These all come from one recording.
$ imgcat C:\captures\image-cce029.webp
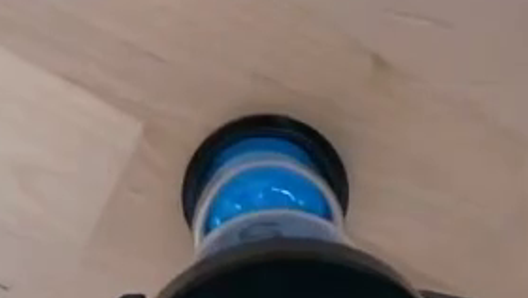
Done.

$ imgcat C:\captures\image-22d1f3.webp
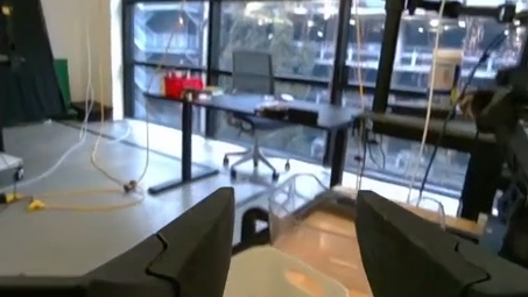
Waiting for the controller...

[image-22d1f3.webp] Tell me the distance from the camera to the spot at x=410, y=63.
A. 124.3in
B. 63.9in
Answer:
A
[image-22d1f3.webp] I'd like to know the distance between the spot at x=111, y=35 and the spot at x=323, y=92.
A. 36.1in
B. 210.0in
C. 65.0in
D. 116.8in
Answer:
D
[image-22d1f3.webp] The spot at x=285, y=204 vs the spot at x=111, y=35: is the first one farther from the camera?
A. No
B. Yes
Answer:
A
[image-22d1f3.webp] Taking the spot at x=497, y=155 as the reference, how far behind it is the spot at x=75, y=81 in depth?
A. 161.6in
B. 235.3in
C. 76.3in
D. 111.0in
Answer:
A
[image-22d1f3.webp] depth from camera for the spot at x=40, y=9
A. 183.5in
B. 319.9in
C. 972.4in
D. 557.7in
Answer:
A
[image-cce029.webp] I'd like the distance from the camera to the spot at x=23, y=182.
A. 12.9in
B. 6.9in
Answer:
B
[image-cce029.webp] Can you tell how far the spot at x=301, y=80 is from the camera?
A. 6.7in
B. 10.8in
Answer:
A
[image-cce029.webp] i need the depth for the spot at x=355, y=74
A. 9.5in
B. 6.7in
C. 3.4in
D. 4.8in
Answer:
B
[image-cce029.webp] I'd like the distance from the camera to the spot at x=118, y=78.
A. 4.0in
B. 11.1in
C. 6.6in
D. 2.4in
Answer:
C
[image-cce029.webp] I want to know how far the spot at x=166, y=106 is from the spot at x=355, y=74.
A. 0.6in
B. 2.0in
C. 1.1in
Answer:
B
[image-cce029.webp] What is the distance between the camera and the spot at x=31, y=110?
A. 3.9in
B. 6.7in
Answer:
B
